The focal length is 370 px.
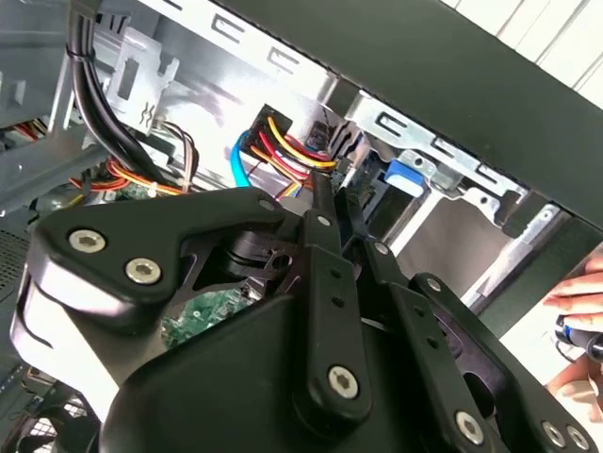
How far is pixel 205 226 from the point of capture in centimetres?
9.1

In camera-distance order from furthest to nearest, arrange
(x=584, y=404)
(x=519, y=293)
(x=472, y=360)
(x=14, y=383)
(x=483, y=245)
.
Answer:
(x=584, y=404) > (x=14, y=383) > (x=483, y=245) > (x=519, y=293) > (x=472, y=360)

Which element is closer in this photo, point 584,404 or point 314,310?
point 314,310

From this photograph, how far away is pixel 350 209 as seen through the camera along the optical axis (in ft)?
0.48

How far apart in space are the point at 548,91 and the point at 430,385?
0.12 metres

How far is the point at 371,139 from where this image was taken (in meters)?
0.18

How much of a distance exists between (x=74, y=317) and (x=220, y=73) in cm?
26.9

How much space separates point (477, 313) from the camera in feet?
0.58

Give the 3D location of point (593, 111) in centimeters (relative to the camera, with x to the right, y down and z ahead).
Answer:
(10.6, -4.1, 13.4)

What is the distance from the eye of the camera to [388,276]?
0.371 ft

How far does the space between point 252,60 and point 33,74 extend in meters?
0.19

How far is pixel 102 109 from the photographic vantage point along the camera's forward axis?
18.8 cm

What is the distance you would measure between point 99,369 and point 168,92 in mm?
285

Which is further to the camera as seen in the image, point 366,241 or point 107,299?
point 366,241

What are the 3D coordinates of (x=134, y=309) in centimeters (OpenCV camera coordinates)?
(-2.9, 1.5, 6.5)

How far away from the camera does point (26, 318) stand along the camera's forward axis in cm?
7.4

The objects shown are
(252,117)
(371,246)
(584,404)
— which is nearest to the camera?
(371,246)

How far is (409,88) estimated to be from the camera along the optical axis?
0.436ft

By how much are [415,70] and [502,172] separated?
56 millimetres

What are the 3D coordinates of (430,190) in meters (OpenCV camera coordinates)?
(0.060, -0.016, 0.171)

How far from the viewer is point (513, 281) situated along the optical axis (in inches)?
6.56

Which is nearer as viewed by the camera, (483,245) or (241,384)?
(241,384)

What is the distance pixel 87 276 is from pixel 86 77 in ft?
0.49
